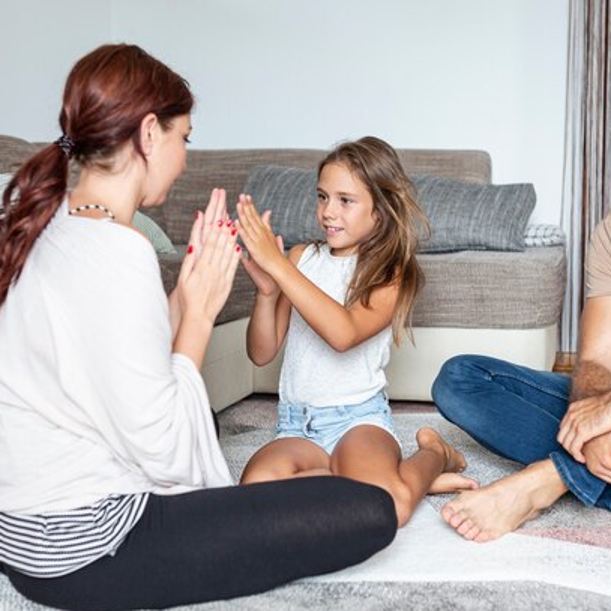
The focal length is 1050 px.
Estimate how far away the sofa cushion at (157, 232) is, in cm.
329.3
